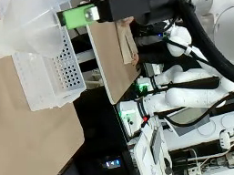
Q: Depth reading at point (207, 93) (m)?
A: About 1.90 m.
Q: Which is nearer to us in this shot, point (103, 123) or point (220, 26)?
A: Point (220, 26).
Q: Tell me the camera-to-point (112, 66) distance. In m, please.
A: About 2.03 m.
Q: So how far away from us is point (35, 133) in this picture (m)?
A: About 0.72 m.
